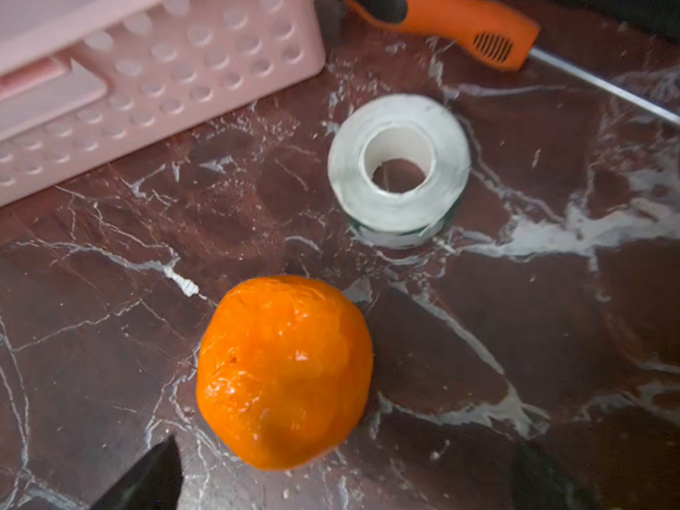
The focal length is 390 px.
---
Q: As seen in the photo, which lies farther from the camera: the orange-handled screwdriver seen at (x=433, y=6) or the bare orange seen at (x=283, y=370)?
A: the orange-handled screwdriver
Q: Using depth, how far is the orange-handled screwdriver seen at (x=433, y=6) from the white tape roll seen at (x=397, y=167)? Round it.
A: 3 inches
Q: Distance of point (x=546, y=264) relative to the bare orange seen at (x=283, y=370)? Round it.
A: 4 inches
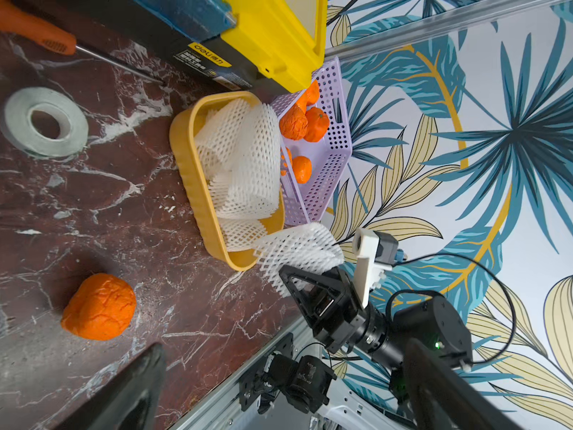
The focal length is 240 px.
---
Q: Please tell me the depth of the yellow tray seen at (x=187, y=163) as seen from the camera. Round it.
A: 12 inches
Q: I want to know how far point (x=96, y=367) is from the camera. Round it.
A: 11 inches
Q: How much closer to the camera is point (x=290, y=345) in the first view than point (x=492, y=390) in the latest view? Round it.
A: 18 inches
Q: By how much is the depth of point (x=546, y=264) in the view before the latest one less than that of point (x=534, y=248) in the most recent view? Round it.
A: 15 inches
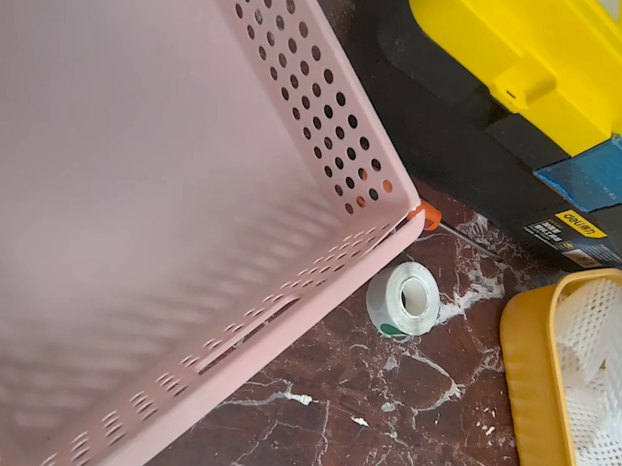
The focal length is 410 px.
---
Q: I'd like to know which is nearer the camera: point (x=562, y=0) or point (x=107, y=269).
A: point (x=562, y=0)
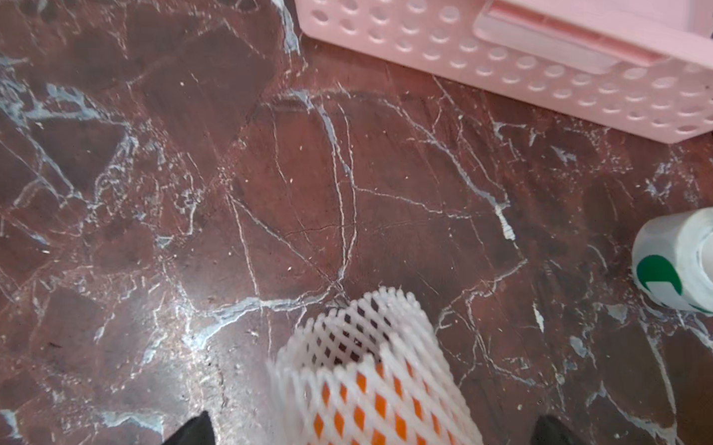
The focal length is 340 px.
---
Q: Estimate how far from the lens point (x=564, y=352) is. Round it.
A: 7 inches
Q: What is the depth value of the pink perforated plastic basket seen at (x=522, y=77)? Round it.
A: 7 inches
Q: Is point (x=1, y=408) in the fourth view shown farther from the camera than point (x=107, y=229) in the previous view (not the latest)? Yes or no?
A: no
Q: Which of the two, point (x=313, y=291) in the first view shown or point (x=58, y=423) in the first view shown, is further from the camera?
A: point (x=58, y=423) in the first view shown
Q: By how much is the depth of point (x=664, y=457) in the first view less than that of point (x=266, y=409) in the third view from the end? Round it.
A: 17 inches
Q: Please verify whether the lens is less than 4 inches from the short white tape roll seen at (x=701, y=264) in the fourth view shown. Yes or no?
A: no
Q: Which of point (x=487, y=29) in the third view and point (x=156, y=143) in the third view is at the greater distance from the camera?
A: point (x=156, y=143) in the third view
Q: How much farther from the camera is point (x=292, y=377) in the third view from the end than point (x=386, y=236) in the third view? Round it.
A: 10 inches
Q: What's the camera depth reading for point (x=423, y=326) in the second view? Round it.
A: 11 inches
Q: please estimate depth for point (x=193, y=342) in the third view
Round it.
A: 10 inches
